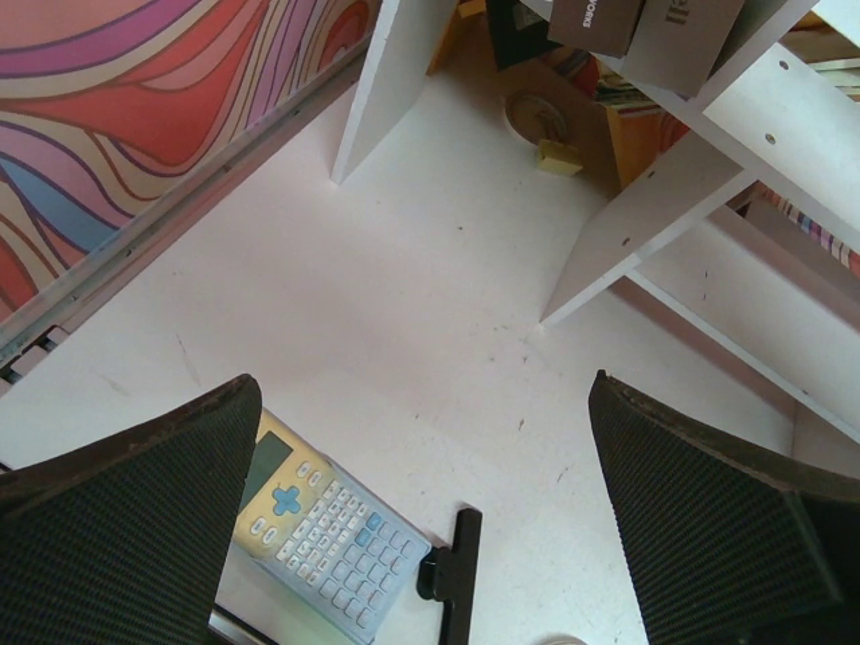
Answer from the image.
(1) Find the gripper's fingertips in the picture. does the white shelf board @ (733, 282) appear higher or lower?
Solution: higher
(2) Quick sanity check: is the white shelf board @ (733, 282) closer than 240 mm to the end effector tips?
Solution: no
